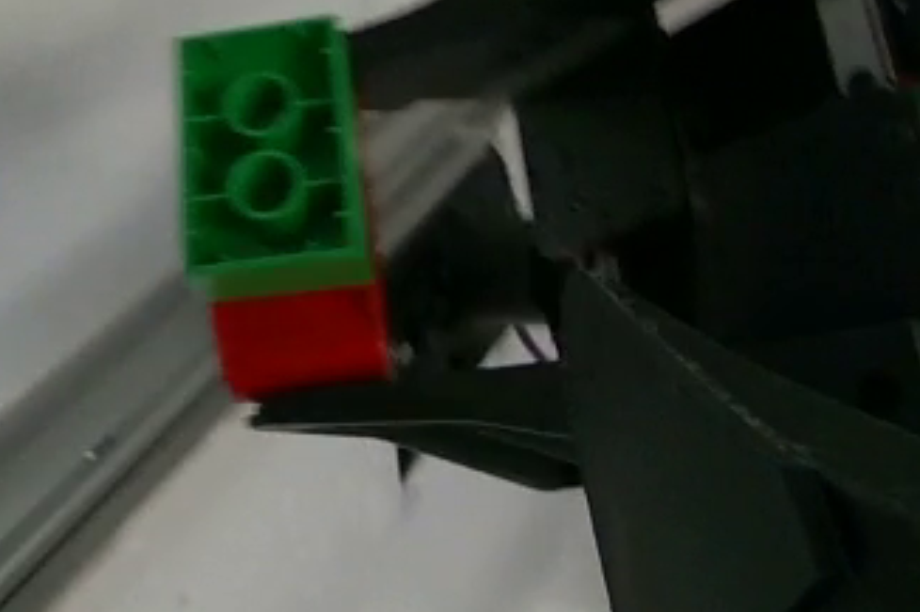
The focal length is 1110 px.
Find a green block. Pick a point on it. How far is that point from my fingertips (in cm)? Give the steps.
Where the fingertips would meet: pixel (251, 289), depth ≈ 14.9 cm
Green block: pixel (275, 184), depth ≈ 20.1 cm
Forward = object depth - fingertip depth = 20.1 - 14.9 = 5.2 cm
Right of the fingertips ≈ 0.2 cm
Down from the fingertips ≈ -1.3 cm
Straight-line distance = √(forward² + right² + down²) = √(5.2² + 0.2² + (-1.3)²) = 5.4 cm
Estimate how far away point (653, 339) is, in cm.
11.2
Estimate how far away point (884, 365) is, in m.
0.172
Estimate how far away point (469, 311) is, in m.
0.614
